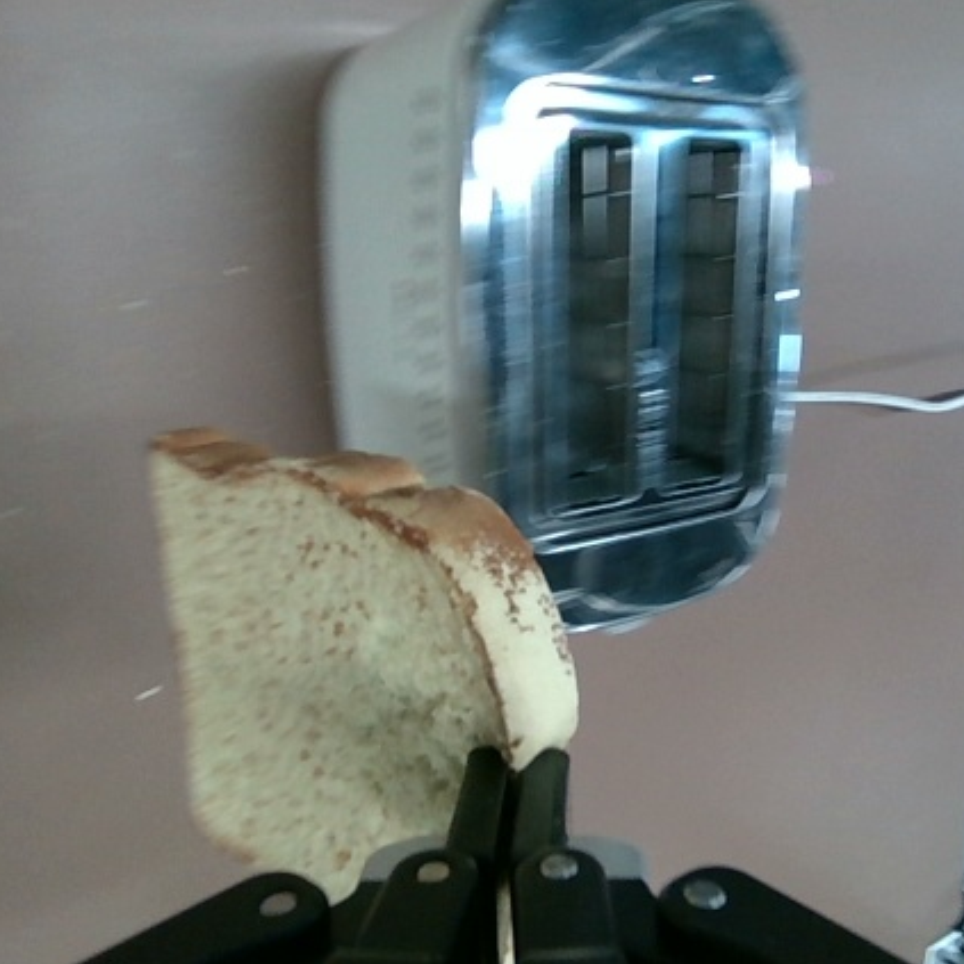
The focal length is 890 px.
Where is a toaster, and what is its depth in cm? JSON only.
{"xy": [566, 165], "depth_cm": 30.0}
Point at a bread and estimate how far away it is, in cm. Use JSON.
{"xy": [370, 632], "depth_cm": 17.4}
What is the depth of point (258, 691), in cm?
20.2
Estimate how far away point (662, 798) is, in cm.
66.5
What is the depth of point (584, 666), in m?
0.595
